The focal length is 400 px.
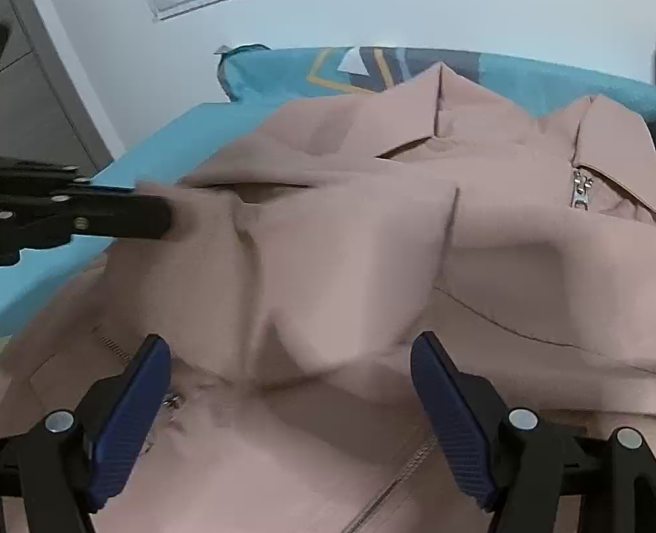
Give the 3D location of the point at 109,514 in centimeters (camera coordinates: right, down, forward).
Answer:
(-9.9, 12.1, 14.5)

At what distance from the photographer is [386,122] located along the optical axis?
0.29 m

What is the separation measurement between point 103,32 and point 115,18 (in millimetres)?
128

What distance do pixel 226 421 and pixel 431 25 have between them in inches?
15.90

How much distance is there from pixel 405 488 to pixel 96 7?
116.1cm

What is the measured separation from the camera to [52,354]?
229mm

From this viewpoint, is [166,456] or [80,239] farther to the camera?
[80,239]

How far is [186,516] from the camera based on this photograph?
14.9 cm

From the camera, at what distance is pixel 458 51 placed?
356mm

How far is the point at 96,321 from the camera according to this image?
0.805 feet

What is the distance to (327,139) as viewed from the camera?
1.006 feet

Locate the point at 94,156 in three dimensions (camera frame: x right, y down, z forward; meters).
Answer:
(-0.879, -0.412, 1.306)

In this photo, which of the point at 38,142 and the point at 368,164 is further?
the point at 38,142

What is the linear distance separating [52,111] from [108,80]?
32.5 cm

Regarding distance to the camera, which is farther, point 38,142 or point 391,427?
point 38,142

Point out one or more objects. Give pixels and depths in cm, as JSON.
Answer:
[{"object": "jacket", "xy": [484, 286], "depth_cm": 19.1}]

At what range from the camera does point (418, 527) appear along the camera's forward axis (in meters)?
0.13

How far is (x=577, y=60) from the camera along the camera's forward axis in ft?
0.93
